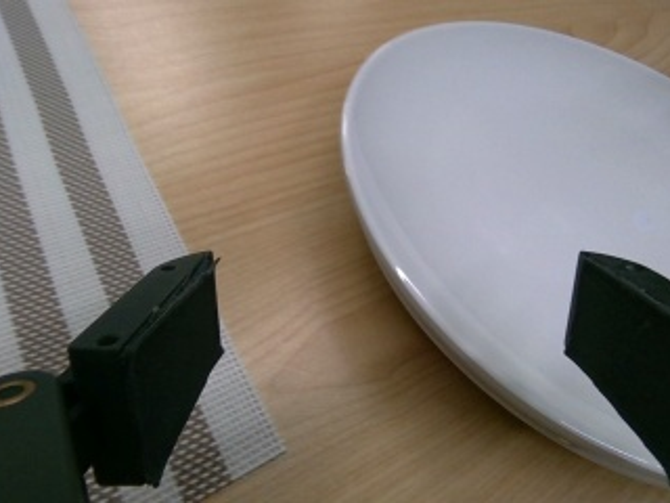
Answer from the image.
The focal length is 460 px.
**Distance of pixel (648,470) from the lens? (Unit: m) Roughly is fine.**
That's 0.10 m.

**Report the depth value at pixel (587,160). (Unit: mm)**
Maybe 191 mm.

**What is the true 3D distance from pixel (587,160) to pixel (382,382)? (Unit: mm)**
My estimate is 136 mm.

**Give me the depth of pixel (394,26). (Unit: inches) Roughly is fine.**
Approximately 10 in.

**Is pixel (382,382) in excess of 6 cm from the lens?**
Yes

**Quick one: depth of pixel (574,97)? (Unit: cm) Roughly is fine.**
Maybe 20 cm.

